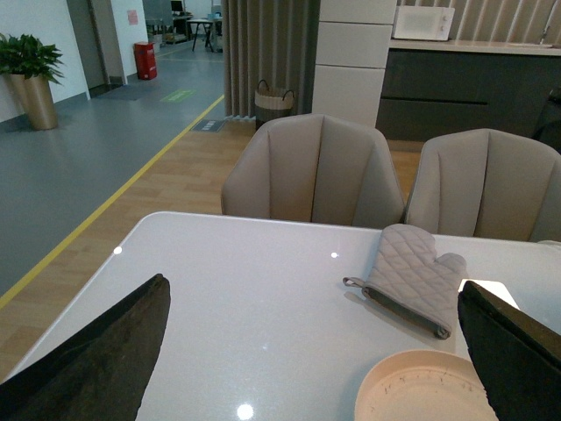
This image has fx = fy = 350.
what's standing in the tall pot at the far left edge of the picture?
a green leafy plant
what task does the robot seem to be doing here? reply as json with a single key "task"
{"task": "handling or tidying kitchen items on a white table"}
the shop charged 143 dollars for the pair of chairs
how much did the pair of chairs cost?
the pair of chairs cost 143 dollars.
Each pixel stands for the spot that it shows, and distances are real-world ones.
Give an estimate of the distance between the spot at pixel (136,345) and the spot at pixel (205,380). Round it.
16 inches
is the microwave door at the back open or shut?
the microwave door looks shut.
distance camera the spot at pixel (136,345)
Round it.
3 inches
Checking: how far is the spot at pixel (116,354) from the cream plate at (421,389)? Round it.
18 inches
